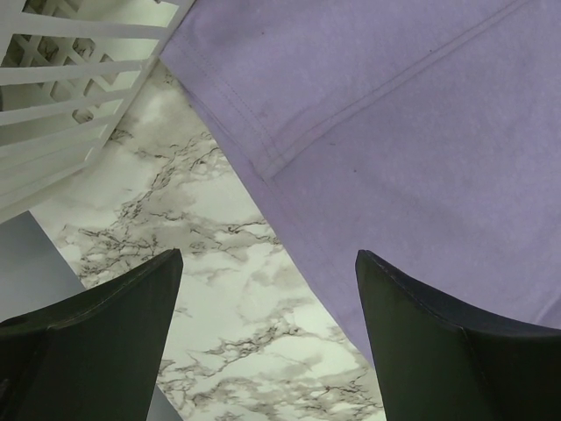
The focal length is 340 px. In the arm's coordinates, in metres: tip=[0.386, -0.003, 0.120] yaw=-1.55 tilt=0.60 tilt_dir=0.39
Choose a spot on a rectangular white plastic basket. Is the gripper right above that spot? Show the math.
Rectangular white plastic basket: at (79, 57)
Spot straight below the gripper: (309, 196)
Offset right in the picture ≈ -0.164 m
Offset up in the picture ≈ 0.095 m
Picture right, in the arm's axes = (cos(yaw), sin(yaw)) = (cos(-1.55), sin(-1.55)) = (0.021, -1.000)
Picture up, in the arm's axes = (-sin(yaw), cos(yaw)) = (1.000, 0.021)
Move = offset right * picture right + offset up * picture up = -0.164 * (0.021, -1.000) + 0.095 * (1.000, 0.021) = (0.092, 0.166) m
Target = tip + move = (0.386, -0.003) + (0.092, 0.166) = (0.478, 0.163) m
Distance to move = sqrt(0.092^2 + 0.166^2) = 0.190 m
Lined up (within 0.02 m)? 0.190 >= 0.02, so no
